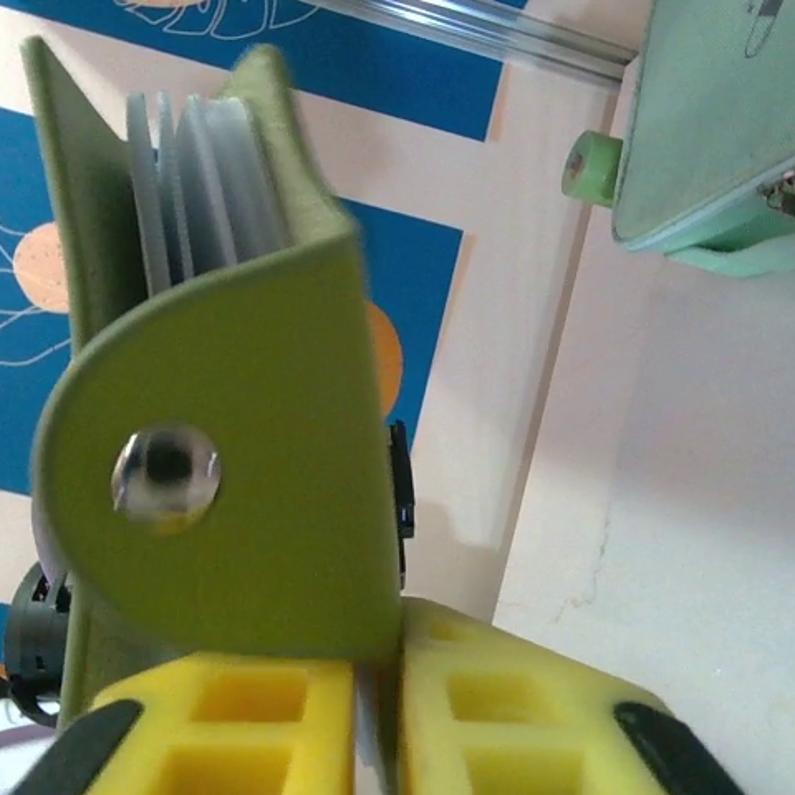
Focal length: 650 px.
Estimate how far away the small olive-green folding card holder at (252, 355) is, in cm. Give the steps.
Physical span ≈ 3.2 cm
Opposite edges: (62, 378), (371, 338)
Span in the image = √((371 - 62)² + (378 - 338)²) = 312 px
Distance from the camera = focal length × physical span / span in the image = 650 × 3.2 / 312 = 6.7 cm
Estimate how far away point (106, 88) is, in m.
0.72
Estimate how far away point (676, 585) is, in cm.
42.7
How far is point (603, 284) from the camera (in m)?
0.65
